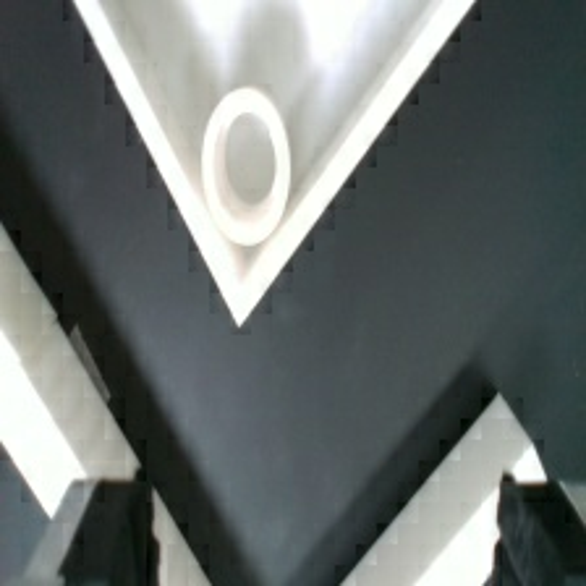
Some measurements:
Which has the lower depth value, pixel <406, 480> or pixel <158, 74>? pixel <158, 74>
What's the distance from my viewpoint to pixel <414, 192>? 18.5 cm
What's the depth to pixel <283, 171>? 15.5 cm
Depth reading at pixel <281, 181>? 15.5 cm
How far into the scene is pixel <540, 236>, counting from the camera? 19.1 cm
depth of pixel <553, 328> 19.9 cm
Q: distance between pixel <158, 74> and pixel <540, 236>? 17.4 cm
